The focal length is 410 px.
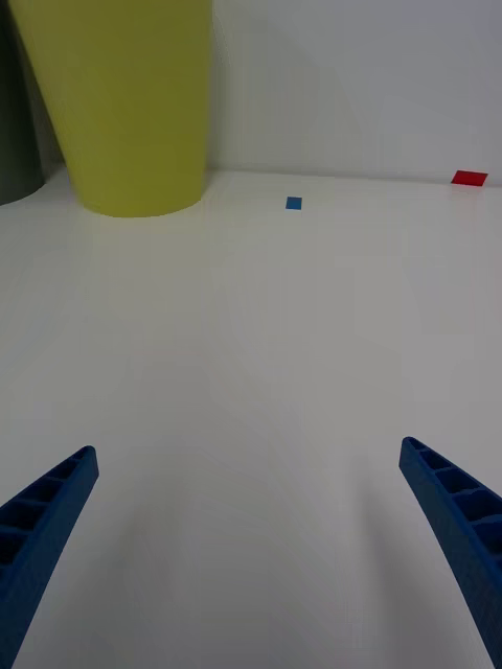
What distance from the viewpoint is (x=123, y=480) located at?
0.717 ft

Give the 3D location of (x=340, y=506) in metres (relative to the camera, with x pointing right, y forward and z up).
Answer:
(0.048, 0.211, -0.087)

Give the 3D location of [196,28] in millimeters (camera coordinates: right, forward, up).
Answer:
(-47, 376, 286)

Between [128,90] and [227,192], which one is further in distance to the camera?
[227,192]

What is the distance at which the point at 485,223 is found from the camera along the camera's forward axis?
1.595 feet

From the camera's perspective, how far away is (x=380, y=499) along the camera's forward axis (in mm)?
214

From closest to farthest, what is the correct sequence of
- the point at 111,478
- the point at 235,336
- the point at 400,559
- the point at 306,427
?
the point at 400,559 → the point at 111,478 → the point at 306,427 → the point at 235,336

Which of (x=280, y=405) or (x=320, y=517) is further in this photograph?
(x=280, y=405)

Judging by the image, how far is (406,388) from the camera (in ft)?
0.91

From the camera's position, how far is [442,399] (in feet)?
0.88

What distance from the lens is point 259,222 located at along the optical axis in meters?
0.47

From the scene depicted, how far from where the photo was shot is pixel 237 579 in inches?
7.21

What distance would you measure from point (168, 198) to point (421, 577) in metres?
0.42

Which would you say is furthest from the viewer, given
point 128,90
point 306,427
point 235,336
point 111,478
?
point 128,90

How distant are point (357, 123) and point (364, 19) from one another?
11.2cm

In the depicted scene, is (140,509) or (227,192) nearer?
(140,509)

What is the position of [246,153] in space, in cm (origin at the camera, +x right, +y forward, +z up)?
(-0.1, 57.9, 26.1)

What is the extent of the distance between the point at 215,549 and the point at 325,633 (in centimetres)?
5.8

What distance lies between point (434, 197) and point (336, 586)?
0.52 m

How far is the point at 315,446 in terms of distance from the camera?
0.782 ft

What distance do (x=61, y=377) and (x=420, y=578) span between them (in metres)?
0.24

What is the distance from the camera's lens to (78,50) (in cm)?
35.1
